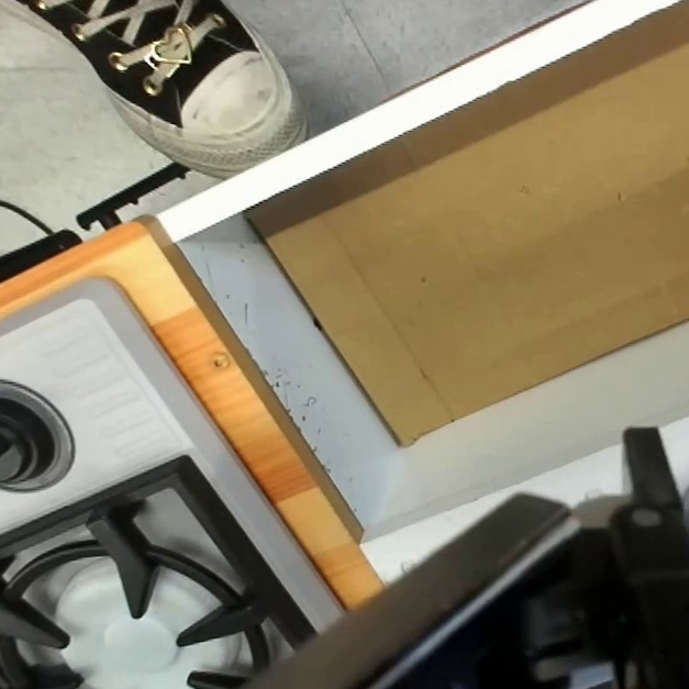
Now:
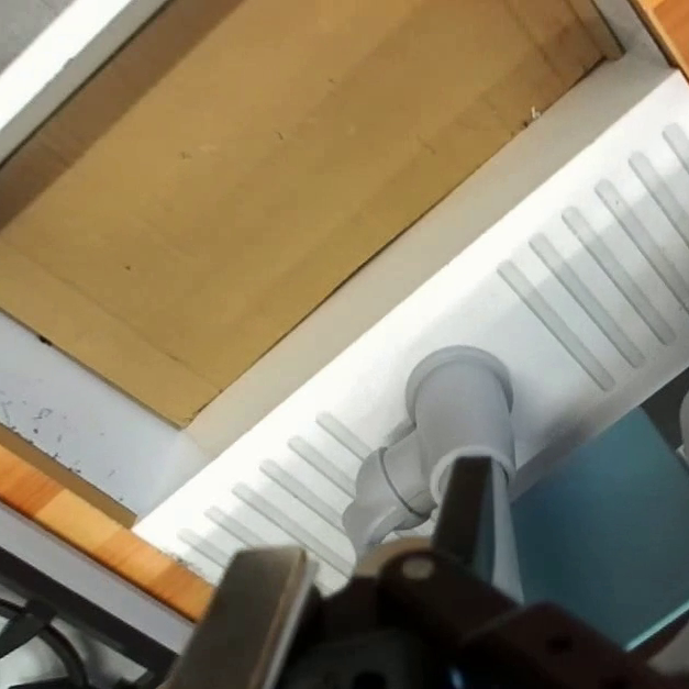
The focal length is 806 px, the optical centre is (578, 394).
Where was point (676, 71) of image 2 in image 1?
out of view
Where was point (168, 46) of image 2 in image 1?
[554, 86]
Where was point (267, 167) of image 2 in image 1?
[593, 222]
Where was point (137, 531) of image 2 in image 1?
[364, 548]
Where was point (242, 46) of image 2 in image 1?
[621, 104]
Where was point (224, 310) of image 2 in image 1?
[493, 344]
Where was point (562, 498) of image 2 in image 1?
out of view
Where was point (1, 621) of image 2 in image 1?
[213, 602]
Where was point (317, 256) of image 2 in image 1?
[600, 318]
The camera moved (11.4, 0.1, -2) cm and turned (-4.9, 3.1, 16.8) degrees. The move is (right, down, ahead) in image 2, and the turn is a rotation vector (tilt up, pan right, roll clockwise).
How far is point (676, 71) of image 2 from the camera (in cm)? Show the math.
Same point in image 1: out of view, so can't triangulate
Estimated depth ≈ 33.1 cm
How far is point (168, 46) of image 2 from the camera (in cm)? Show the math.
Same point in image 1: (554, 86)
Lens distortion: small
Corrected for the turn = (554, 86) rotated by (4.9, -3.1, -16.8) degrees = (407, 31)
Parallax in x = 407 − 168 = 239 px
Pixels from centre = 407 − 578 = -171 px
Depth = (focal length × move right − pixels from centre × move ahead) ÷ parallax = (806 × 11.4 − (-171) × (-2)) ÷ 239 = (9188.4 − 342) ÷ 239 = 8846.4 ÷ 239 = 37.0 cm
